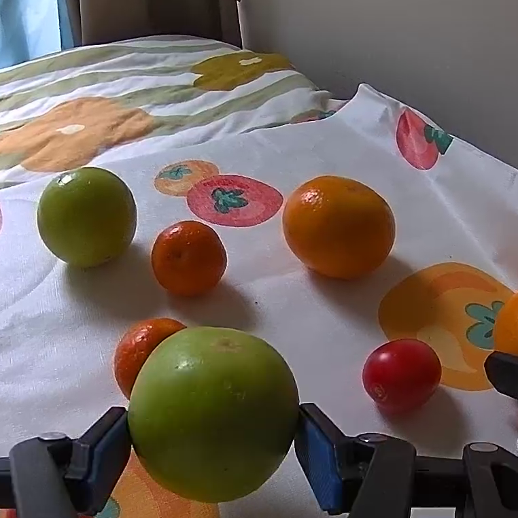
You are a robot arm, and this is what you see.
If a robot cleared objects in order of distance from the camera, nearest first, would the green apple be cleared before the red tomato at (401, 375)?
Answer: yes
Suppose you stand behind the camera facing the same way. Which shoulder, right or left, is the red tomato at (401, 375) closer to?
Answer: right
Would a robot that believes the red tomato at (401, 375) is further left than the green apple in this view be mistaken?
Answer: yes
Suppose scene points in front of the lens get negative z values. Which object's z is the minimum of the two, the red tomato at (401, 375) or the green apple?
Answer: the red tomato
